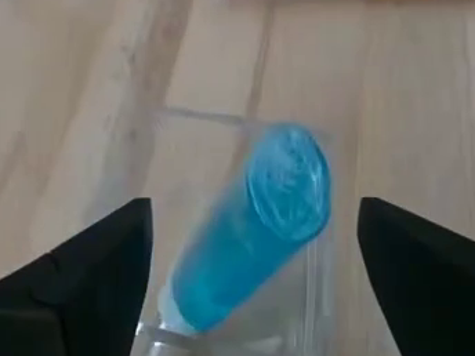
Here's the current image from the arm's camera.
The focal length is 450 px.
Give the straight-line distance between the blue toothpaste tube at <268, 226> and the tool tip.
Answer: 0.005 m
